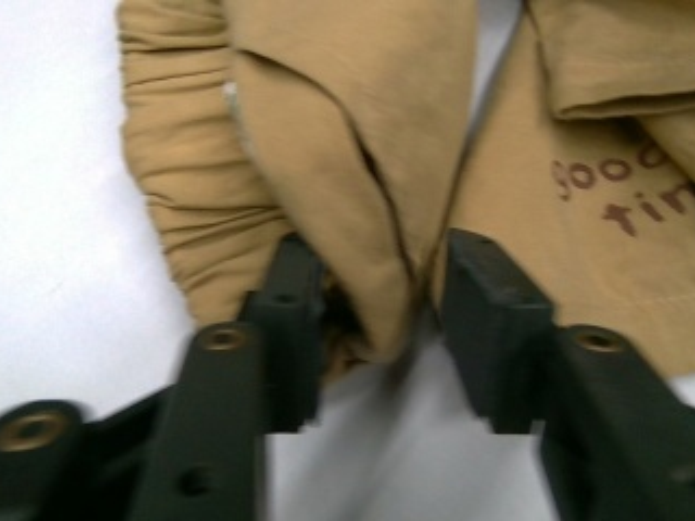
Range to the spot at (190, 24)? Use a full sentence.
Seen from the camera, the spot at (190, 24) lies at a depth of 13.0 centimetres.
What's the distance from my viewpoint to the spot at (46, 192)? Use a full sentence.
The z-distance from the camera to the spot at (46, 192) is 14.4 centimetres.
From the camera's point of view, is the spot at (137, 302) or the spot at (333, 181) farther away? Use a full sentence.
Out of the spot at (333, 181) and the spot at (137, 302), the one further from the camera is the spot at (137, 302).
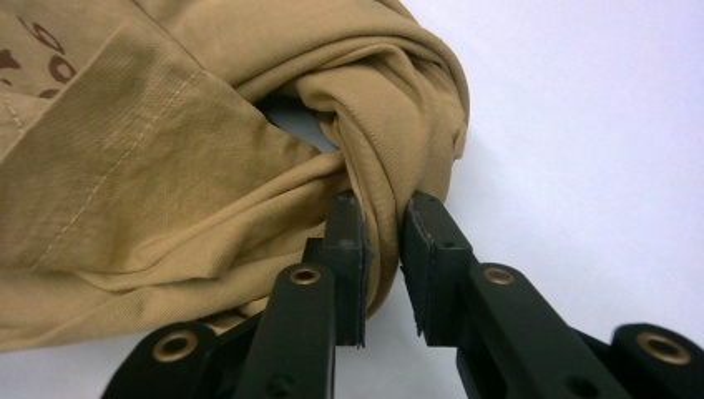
Range to the spot at (351, 83)? Use a full sentence.
Seen from the camera, the spot at (351, 83) lies at a depth of 10.3 centimetres.
What's the distance from my viewpoint to the spot at (500, 323)? Use a full sentence.
The z-distance from the camera to the spot at (500, 323) is 5.7 centimetres.
From the camera's point of view, is the spot at (520, 250) or the spot at (224, 203) farther away? Use a full sentence.
Out of the spot at (224, 203) and the spot at (520, 250), the one further from the camera is the spot at (520, 250).
